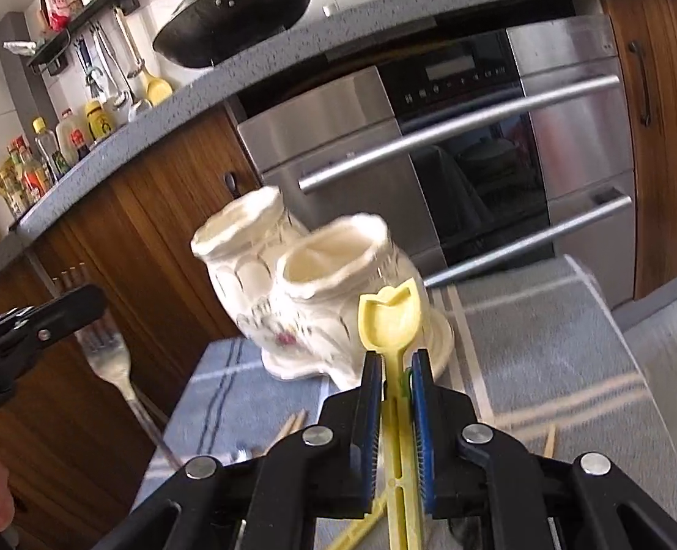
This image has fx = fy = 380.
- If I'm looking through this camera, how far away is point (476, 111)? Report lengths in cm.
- Around 46 centimeters
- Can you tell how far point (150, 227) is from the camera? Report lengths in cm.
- Around 53 centimeters
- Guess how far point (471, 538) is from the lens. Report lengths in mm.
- Around 157 millimeters
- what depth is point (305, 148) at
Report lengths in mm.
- Around 484 millimeters
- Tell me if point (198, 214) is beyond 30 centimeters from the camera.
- Yes
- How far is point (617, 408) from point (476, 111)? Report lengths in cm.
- Around 42 centimeters
